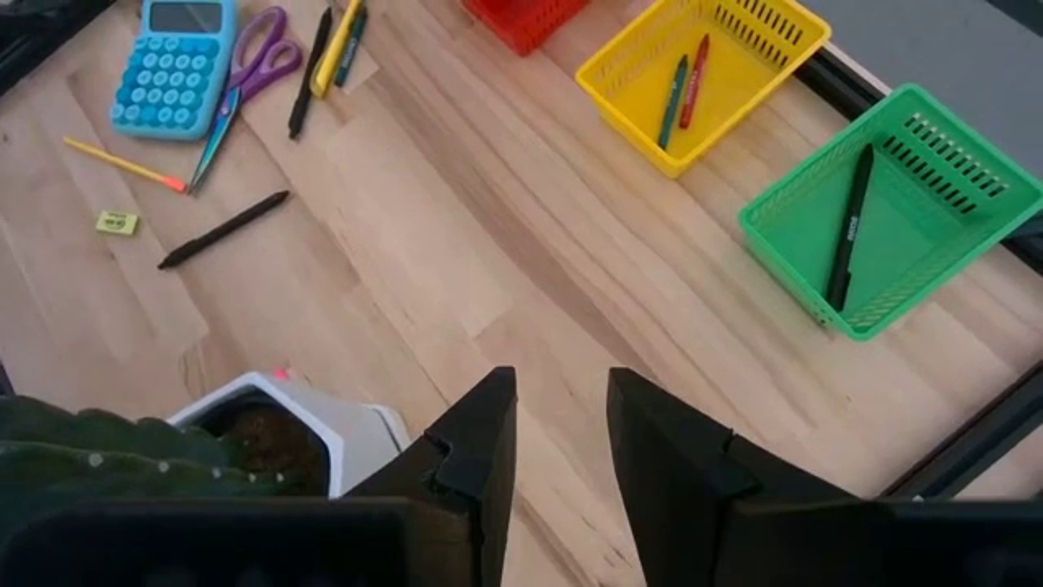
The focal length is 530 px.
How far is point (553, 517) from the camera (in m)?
0.386
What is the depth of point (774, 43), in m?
0.414
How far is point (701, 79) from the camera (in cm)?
44.2
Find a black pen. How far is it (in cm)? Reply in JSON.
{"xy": [198, 245], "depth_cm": 49.4}
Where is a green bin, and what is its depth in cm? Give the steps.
Location: (950, 194)
Edges: (834, 139), (944, 280)
Size in pixels = sqrt((944 - 834)^2 + (280 - 139)^2) = 179 px
Actual size: about 11.5 cm
Depth = focal length * actual size / size in pixels = 530 * 11.5 / 179 = 34.1 cm
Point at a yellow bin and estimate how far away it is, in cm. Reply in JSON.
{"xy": [766, 33], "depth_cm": 41.6}
